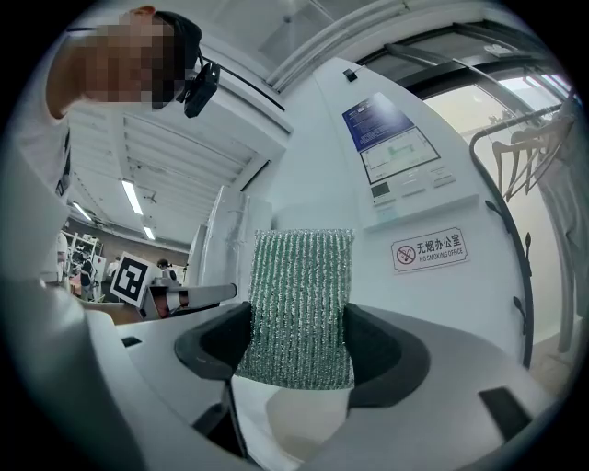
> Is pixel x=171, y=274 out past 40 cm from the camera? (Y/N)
N
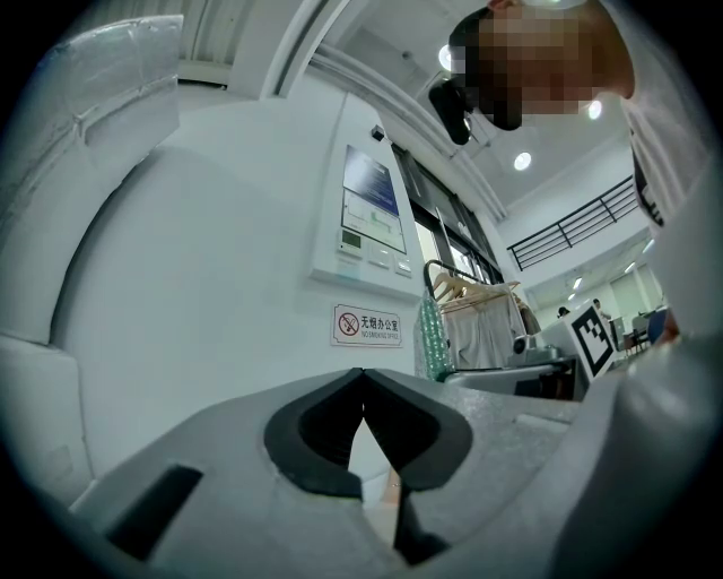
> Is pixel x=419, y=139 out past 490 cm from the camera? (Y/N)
N
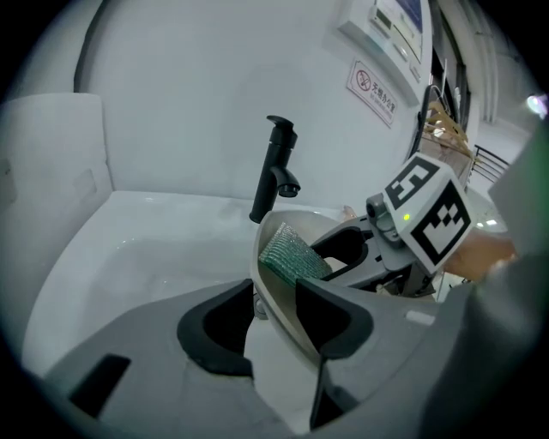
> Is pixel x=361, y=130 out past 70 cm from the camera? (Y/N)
N
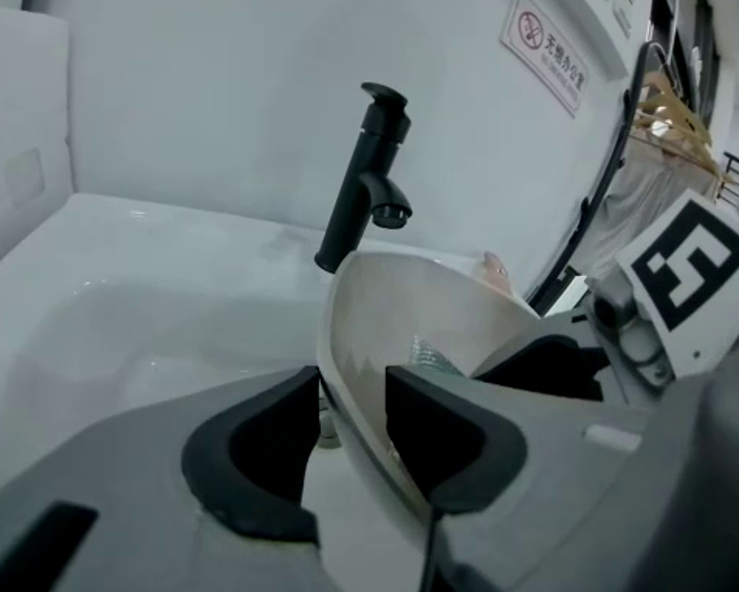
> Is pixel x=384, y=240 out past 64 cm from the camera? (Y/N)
N
